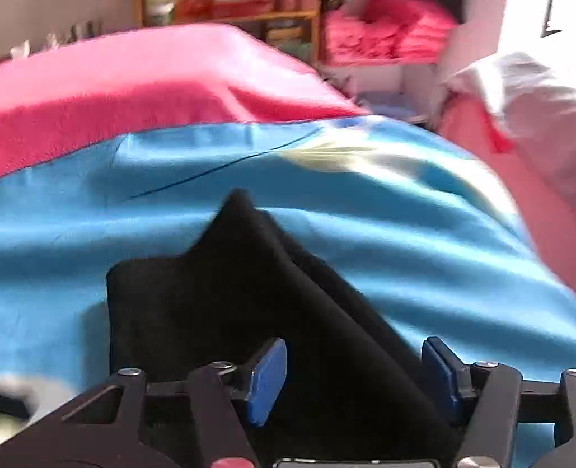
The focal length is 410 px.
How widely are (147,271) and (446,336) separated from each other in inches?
7.30

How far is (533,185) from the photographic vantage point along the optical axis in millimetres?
647

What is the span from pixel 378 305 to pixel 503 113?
0.618 m

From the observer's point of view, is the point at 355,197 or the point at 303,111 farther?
the point at 303,111

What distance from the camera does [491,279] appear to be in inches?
9.75

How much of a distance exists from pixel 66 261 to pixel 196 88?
197 mm

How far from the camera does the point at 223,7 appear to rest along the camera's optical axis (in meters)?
1.469

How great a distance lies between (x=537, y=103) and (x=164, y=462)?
0.786 meters

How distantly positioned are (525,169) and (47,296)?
729 millimetres

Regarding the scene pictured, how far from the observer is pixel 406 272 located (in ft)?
0.851

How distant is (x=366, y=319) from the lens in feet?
0.703

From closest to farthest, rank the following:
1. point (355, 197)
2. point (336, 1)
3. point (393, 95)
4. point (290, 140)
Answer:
point (355, 197), point (290, 140), point (336, 1), point (393, 95)

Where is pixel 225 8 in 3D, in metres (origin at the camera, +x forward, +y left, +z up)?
(1.472, 0.275, 0.880)

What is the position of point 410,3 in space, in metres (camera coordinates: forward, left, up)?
(1.551, -0.489, 0.995)

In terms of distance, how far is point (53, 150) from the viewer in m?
0.348

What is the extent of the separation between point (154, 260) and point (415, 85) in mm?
2034

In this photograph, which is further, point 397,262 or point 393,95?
point 393,95

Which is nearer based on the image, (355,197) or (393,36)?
(355,197)

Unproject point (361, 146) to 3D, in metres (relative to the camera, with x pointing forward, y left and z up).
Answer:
(0.356, -0.062, 0.076)

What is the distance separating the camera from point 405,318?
0.235 meters

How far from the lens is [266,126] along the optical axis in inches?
15.35

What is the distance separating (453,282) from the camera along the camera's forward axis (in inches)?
9.80

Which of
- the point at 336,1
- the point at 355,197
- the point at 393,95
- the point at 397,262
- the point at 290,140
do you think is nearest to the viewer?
the point at 397,262
